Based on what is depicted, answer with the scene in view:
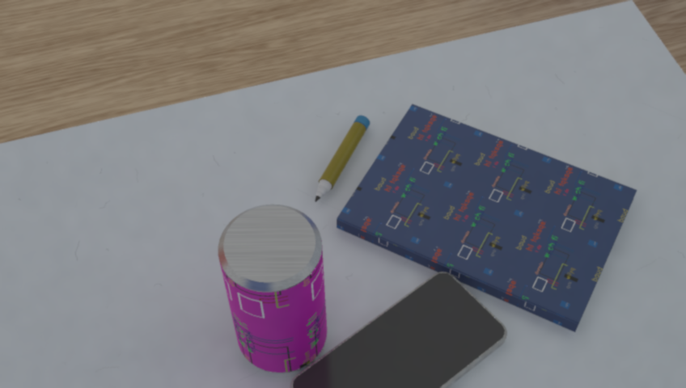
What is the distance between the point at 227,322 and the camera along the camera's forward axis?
2.264 feet

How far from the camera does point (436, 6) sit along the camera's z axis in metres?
2.043

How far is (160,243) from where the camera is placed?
0.733 m

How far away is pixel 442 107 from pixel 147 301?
0.303 m

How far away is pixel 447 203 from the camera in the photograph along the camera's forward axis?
0.736 metres

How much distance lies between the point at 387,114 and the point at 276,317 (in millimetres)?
273

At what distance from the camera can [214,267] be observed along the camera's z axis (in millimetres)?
719

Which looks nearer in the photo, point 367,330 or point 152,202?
point 367,330

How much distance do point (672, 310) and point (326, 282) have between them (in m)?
0.259

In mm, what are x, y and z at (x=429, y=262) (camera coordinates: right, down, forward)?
(66, 52, 708)

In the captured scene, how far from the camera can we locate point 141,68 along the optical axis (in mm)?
1944

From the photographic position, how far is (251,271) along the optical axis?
57.3 cm

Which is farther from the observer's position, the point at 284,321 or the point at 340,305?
the point at 340,305

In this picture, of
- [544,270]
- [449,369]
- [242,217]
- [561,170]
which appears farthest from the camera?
[561,170]

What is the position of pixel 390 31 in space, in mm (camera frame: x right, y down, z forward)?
(102, -351, 2000)

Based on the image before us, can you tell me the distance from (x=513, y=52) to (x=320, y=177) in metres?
0.230

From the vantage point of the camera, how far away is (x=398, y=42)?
197.9cm

